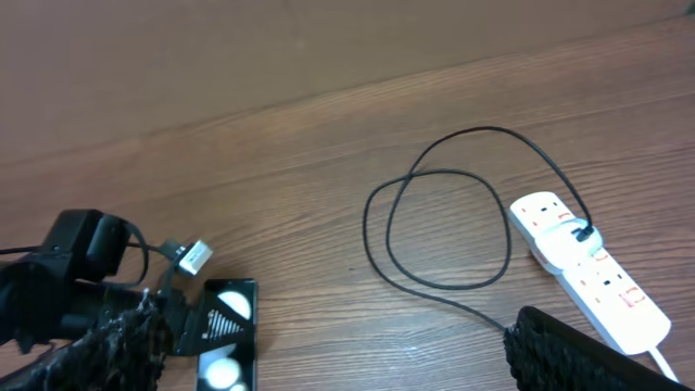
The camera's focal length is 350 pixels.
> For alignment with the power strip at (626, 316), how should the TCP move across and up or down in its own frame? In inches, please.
Right 12.0 in; down 8.2 in
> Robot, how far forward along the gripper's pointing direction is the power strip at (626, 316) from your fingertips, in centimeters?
22.1 cm
